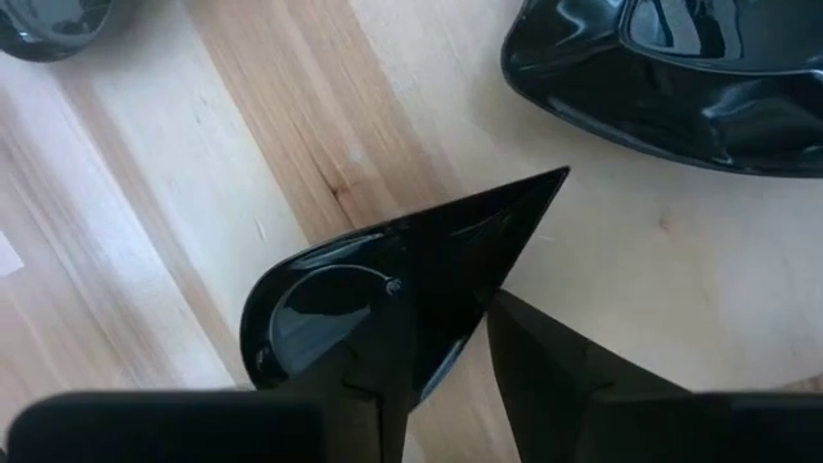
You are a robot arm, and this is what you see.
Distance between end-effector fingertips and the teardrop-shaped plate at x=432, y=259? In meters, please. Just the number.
0.020

